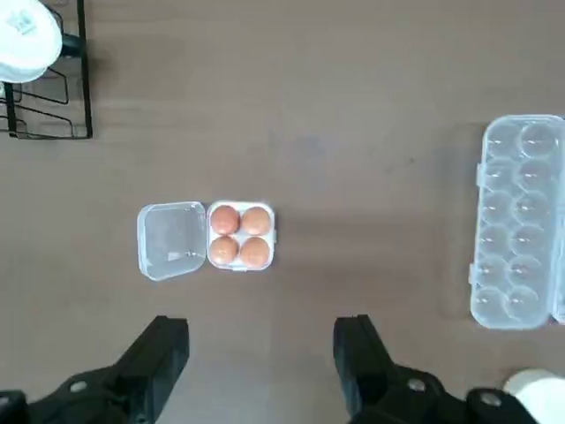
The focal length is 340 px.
Give me the direct distance from the spot at pixel (195, 95) to the small four-cup tray at pixel (242, 263). Measure in inches. Return JSON.
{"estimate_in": 10.4}
From this vantage point, how far off is the small four-cup tray at pixel (242, 263), in inches? Return JSON.
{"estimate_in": 20.3}
Based on this photo, what's the distance between the spot at pixel (311, 361) and the spot at pixel (288, 220), in inches? Return JSON.
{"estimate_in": 9.4}
Camera-to-spot at pixel (71, 235) range, in inches? Return JSON.
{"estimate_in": 22.3}
In this picture, how far from the camera is the spot at pixel (288, 220), in inches? Return JSON.
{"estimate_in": 21.1}
